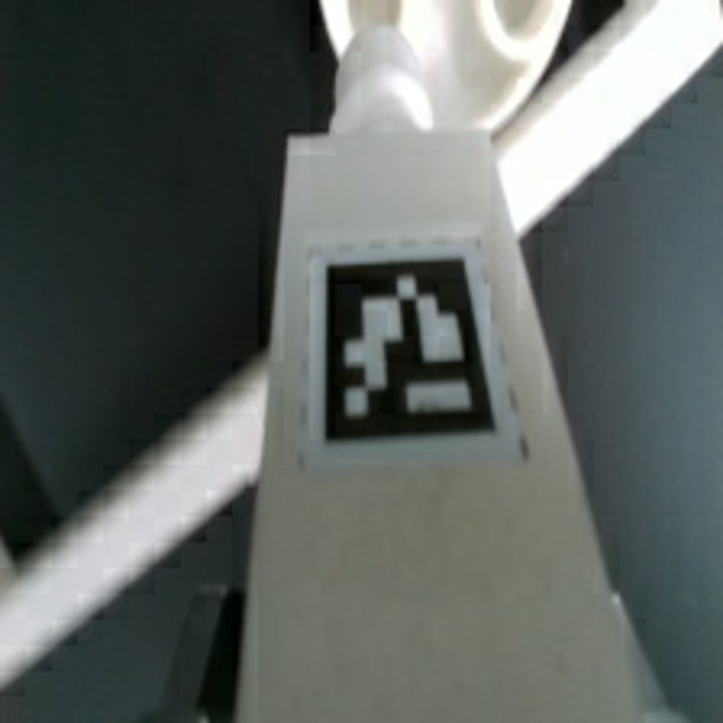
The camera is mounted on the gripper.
depth from camera for the spot at pixel x=637, y=450
Give it in centimetres. Answer in JSON.
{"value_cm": 26.4}
Which is nearer in depth, the spot at pixel x=676, y=650 or the spot at pixel x=634, y=201? Answer in JSON.
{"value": "spot at pixel x=634, y=201"}
What is the depth value of the spot at pixel x=443, y=59? Give it in centimetres. Answer in JSON.
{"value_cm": 21.8}
